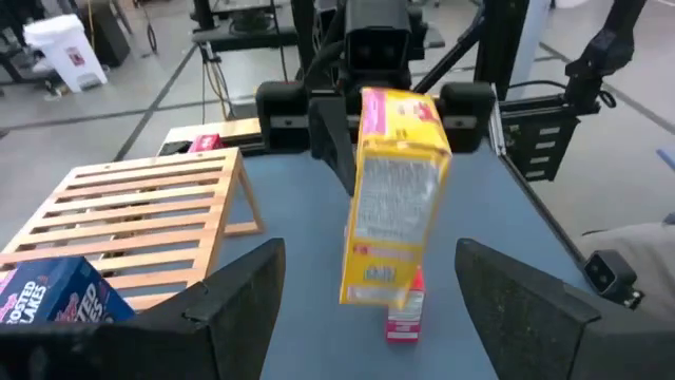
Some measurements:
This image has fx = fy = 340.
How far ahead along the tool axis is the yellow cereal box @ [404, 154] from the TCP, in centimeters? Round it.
The forward offset of the yellow cereal box @ [404, 154] from the gripper's fingertips along the gripper's pointing direction is 5cm.

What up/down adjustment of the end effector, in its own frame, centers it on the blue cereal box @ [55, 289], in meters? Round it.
In the gripper's frame, the vertical correction needed to align with the blue cereal box @ [55, 289] is 0.06m down.

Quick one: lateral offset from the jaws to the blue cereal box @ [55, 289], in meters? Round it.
The side offset from the fingertips to the blue cereal box @ [55, 289] works out to 0.17m to the left.

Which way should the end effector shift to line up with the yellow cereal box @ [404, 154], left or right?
In the photo, the yellow cereal box @ [404, 154] is found to the right of the gripper.

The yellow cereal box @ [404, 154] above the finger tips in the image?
Yes.

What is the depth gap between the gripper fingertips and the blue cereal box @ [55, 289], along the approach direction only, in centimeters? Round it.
The blue cereal box @ [55, 289] lies ahead of the gripper tips, along the gripper axis, by 6cm.

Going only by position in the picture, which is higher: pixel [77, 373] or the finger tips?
The finger tips are higher in the picture.

